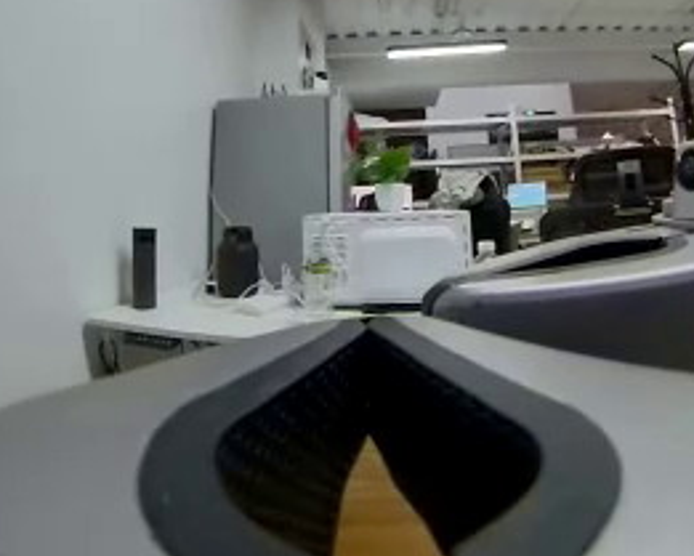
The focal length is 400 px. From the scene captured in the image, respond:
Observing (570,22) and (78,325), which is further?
(570,22)

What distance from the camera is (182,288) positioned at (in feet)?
4.388

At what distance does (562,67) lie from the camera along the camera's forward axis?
311.4cm

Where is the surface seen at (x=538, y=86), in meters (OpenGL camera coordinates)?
(1.869, 1.708, -3.302)

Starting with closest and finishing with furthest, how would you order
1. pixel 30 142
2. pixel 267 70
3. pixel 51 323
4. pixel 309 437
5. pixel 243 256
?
pixel 309 437 < pixel 30 142 < pixel 51 323 < pixel 243 256 < pixel 267 70

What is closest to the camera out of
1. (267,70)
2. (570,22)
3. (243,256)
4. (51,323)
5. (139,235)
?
(51,323)

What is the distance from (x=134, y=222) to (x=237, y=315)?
1.378 feet

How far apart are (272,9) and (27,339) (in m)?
1.957

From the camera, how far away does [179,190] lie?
1.338m

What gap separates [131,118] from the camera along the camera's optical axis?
102.0 centimetres

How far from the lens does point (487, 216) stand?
2.204 meters

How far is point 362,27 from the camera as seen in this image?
3.109 metres

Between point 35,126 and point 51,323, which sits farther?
point 51,323

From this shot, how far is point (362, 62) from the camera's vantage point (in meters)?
3.288

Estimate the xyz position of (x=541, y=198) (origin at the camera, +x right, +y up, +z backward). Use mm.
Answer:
(1606, 576, -3121)

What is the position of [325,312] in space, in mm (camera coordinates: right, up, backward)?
(-48, -81, -967)

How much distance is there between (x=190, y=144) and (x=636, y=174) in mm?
1422

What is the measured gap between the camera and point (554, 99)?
3.234 m

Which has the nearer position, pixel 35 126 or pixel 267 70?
pixel 35 126

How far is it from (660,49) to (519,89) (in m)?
1.590

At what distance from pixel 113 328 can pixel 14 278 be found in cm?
32.8

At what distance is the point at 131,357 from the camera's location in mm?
1094

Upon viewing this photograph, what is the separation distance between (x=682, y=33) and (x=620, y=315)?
187.77 inches
